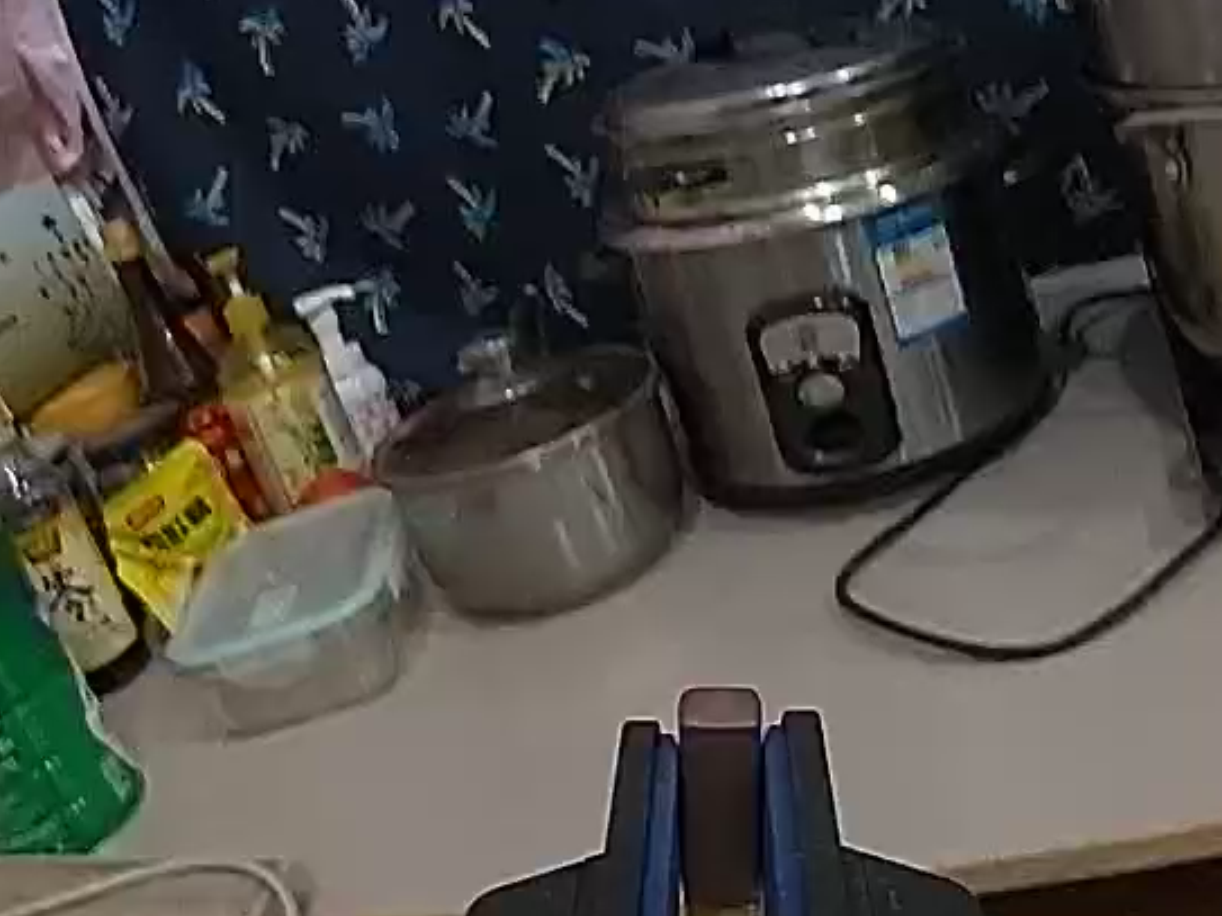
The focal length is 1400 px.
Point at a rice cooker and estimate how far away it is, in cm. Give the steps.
Position in the image: (809, 196)
Opposite edges: (777, 41), (866, 492)
Size in pixels = sqrt((866 - 777)**2 + (492 - 41)**2) = 460 px
True size ~ 26.5 cm
Depth = focal length * true size / size in pixels = 1400 * 26.5 / 460 = 80.7 cm
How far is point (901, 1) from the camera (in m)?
0.971
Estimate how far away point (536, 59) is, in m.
1.050
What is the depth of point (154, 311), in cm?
101.1
